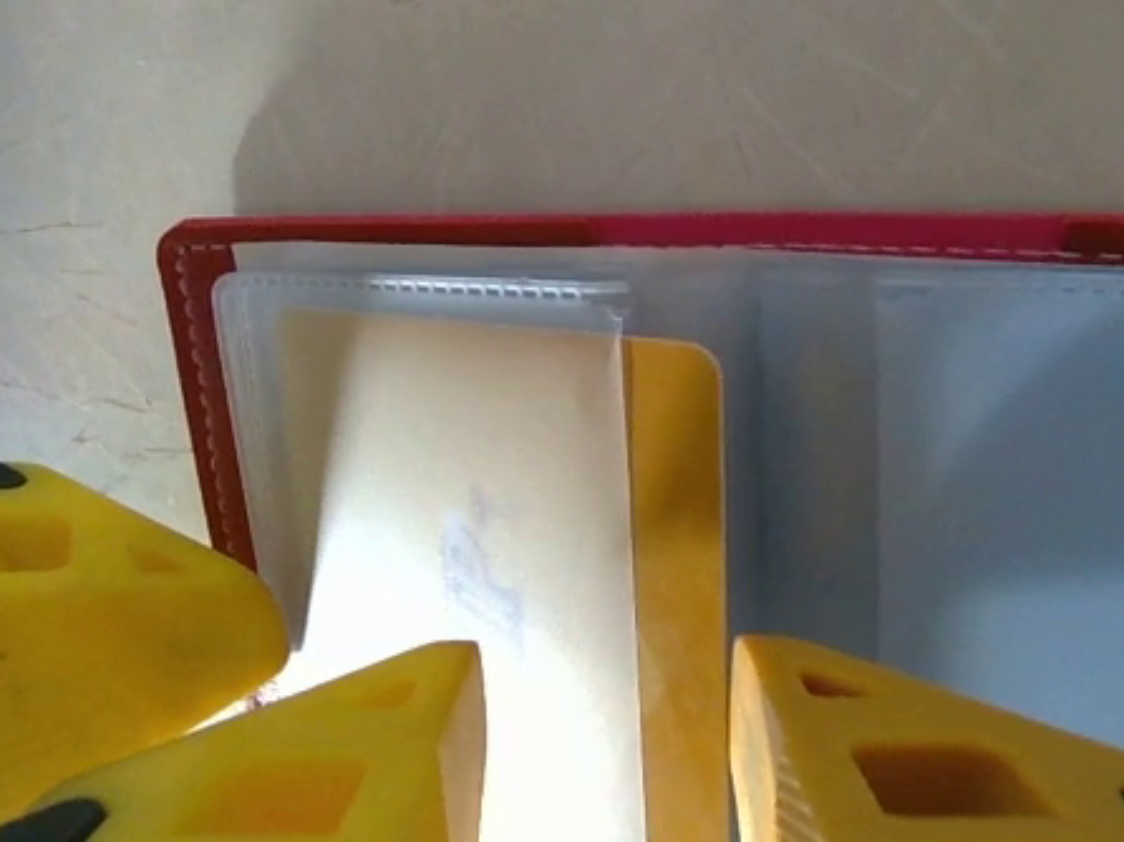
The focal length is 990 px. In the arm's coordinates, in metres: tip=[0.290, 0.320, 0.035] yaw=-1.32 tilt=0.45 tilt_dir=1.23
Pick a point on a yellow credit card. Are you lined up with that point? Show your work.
Yellow credit card: pixel (679, 548)
Going straight down, the gripper lands at: (629, 657)
Gap right in the picture ≈ 0.005 m
Gap up in the picture ≈ 0.013 m
Picture right, in the arm's axes = (cos(yaw), sin(yaw)) = (cos(-1.32), sin(-1.32)) = (0.248, -0.969)
Picture up, in the arm's axes = (-sin(yaw), cos(yaw)) = (0.969, 0.248)
Move = gap right × picture right + gap up × picture up = 0.005 × (0.248, -0.969) + 0.013 × (0.969, 0.248) = (0.014, -0.002) m
New position = tip + move = (0.290, 0.320) + (0.014, -0.002) = (0.304, 0.318) m
Length of the move = √(0.014² + (-0.002)²) = 0.014 m
Lined up (within 0.02 m)? 0.014 < 0.02, so yes
